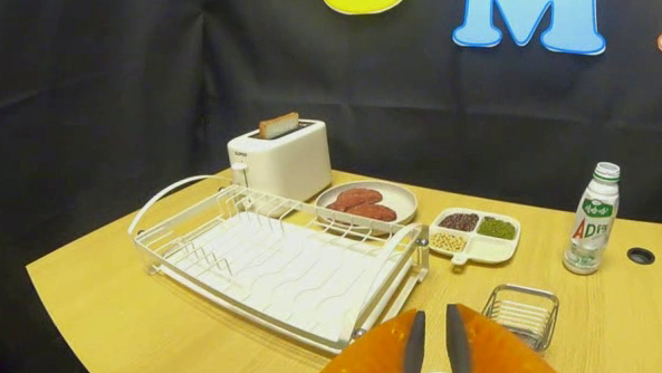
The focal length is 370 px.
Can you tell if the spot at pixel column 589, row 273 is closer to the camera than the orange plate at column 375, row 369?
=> Nope.
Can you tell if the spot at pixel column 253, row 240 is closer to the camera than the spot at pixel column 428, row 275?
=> Nope.
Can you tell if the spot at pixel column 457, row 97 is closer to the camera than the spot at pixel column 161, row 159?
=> Yep.
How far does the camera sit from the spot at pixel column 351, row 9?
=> 78.2cm.
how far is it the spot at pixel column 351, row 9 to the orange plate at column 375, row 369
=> 87.3cm.
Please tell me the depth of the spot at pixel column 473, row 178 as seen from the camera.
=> 79.4cm.
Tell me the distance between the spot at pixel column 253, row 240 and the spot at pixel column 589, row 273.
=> 54.1cm.
